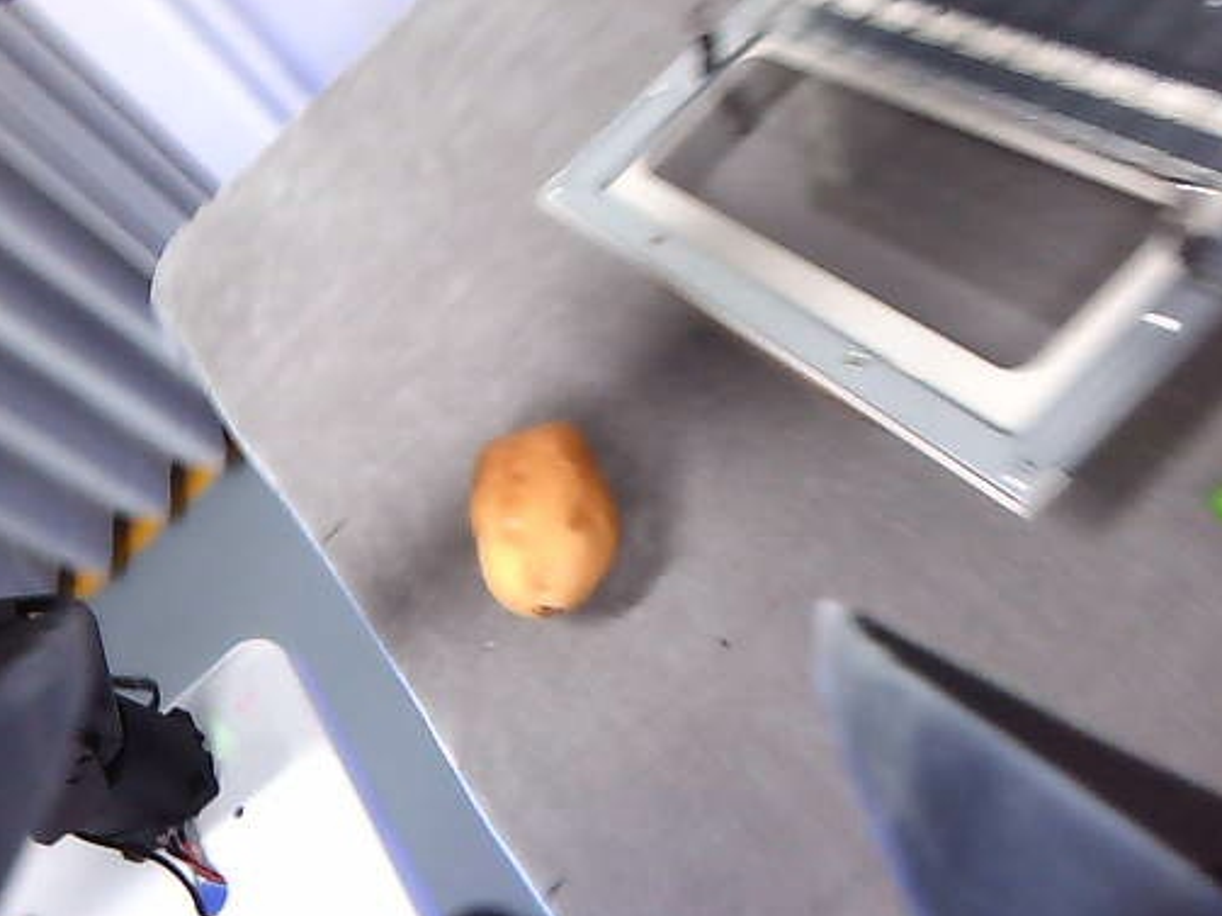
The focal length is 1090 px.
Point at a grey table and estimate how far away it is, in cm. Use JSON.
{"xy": [409, 251], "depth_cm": 67.5}
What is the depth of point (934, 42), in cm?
49.4
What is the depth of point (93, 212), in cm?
145.5
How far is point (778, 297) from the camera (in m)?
0.464
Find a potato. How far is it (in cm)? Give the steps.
Location: (545, 521)
Opposite edges: (525, 429), (563, 610)
Span in pixels = √((563 - 525)² + (610 - 429)²) = 185 px
Real span ≈ 8.1 cm
Distance from the camera = focal length · real span / span in pixels = 1090 · 8.1 / 185 = 47.7 cm
